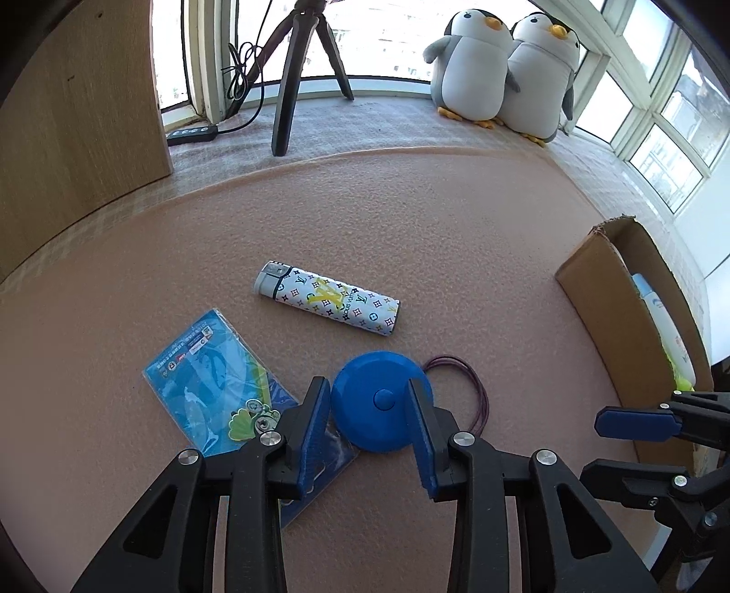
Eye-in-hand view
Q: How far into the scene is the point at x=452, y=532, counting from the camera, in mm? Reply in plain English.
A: Depth: 108 millimeters.
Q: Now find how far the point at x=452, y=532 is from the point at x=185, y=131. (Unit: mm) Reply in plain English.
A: I get 434 millimeters.
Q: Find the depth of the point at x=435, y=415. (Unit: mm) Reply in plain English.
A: Approximately 94 millimeters.
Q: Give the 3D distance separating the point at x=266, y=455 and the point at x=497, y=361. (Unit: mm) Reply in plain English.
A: My estimate is 143 millimeters.
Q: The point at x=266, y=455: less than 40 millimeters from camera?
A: No
